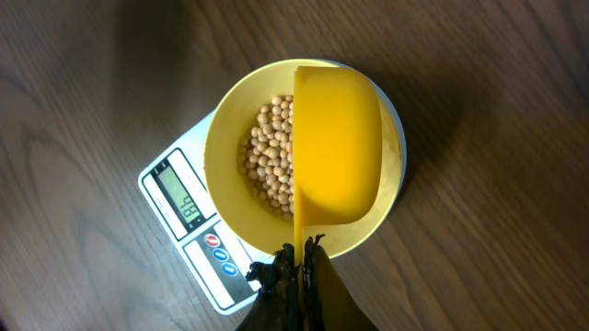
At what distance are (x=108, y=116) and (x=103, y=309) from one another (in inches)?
7.83

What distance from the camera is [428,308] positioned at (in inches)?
9.52

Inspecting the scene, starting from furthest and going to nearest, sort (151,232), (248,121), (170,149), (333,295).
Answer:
1. (151,232)
2. (170,149)
3. (248,121)
4. (333,295)

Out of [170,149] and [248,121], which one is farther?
[170,149]

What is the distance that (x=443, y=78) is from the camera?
0.23m

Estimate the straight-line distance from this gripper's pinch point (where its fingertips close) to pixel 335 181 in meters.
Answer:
0.03

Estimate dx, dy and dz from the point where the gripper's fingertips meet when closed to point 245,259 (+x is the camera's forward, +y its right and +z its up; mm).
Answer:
(155, -39, -45)

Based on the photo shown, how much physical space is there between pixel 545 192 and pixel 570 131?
0.05 metres

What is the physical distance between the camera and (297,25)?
0.836 feet

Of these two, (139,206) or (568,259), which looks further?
(139,206)

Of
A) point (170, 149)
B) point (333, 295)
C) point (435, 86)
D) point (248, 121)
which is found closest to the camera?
point (333, 295)

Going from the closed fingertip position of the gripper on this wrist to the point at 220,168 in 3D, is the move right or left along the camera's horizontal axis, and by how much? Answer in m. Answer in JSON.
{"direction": "left", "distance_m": 0.047}

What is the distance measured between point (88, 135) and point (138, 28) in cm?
11.9

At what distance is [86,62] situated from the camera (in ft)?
0.98

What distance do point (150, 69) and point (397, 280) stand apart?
29.3 cm

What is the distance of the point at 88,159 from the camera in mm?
303

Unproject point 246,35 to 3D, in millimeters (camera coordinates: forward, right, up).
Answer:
(264, -40, 114)

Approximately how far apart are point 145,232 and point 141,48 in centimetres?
17.9

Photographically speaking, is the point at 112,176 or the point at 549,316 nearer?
the point at 549,316

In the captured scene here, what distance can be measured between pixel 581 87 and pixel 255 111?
0.775 ft

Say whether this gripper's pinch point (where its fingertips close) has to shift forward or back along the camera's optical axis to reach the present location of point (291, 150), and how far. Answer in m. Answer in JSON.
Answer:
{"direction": "forward", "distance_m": 0.113}

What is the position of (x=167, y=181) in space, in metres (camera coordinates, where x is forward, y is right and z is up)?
(0.265, -0.110, -0.016)

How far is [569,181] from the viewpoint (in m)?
0.22

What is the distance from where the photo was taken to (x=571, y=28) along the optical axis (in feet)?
0.71

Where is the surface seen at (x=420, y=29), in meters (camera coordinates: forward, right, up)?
(0.236, 0.102, 0.107)

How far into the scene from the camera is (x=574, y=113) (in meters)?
0.22

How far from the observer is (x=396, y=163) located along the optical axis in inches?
6.45
